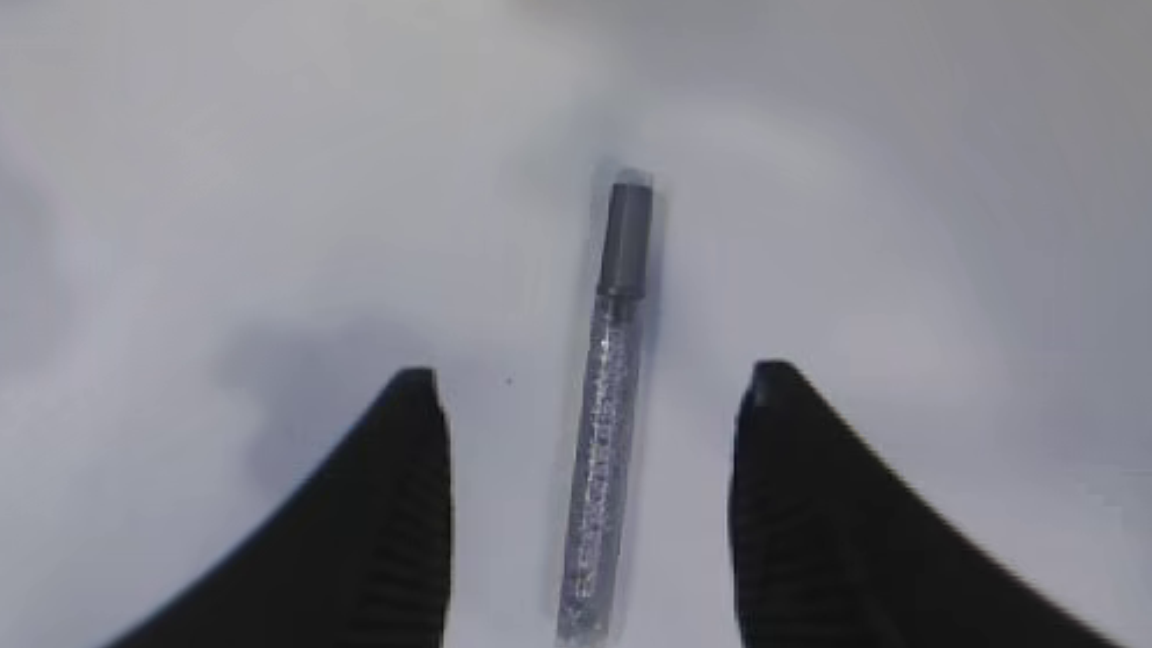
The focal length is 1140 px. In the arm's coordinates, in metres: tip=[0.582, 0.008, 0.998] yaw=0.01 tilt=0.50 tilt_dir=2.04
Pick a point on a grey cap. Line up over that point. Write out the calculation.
Grey cap: at (628, 231)
Going straight down, the gripper lands at: (740, 260)
Offset right in the picture ≈ -0.031 m
Offset up in the picture ≈ 0.009 m
Picture right, in the arm's axes = (cos(yaw), sin(yaw)) = (cos(0.01), sin(0.01)) = (1.000, 0.010)
Picture up, in the arm's axes = (-sin(yaw), cos(yaw)) = (-0.010, 1.000)
Move = offset right × picture right + offset up × picture up = -0.031 × (1.000, 0.010) + 0.009 × (-0.010, 1.000) = (-0.031, 0.009) m
New position = tip + move = (0.582, 0.008) + (-0.031, 0.009) = (0.551, 0.017) m
Distance to move = √((-0.031)² + 0.009²) = 0.032 m
Lined up before moving (within 0.02 m)? 0.032 ≥ 0.02, so no
